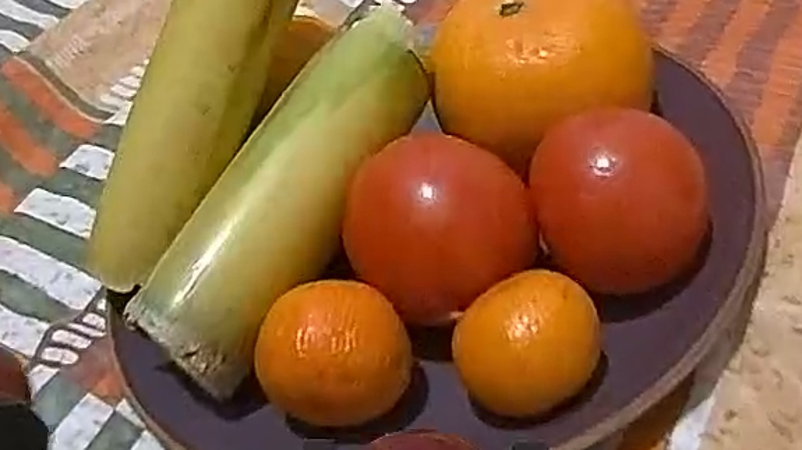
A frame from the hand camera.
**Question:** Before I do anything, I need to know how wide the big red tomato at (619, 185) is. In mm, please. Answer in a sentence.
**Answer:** For the big red tomato at (619, 185), the width is 42 mm.

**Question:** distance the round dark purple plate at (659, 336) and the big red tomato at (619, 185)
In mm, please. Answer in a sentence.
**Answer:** A straight line from the round dark purple plate at (659, 336) to the big red tomato at (619, 185) would be 36 mm long.

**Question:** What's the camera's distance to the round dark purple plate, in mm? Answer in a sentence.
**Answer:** The distance from the camera to the round dark purple plate is 195 mm.

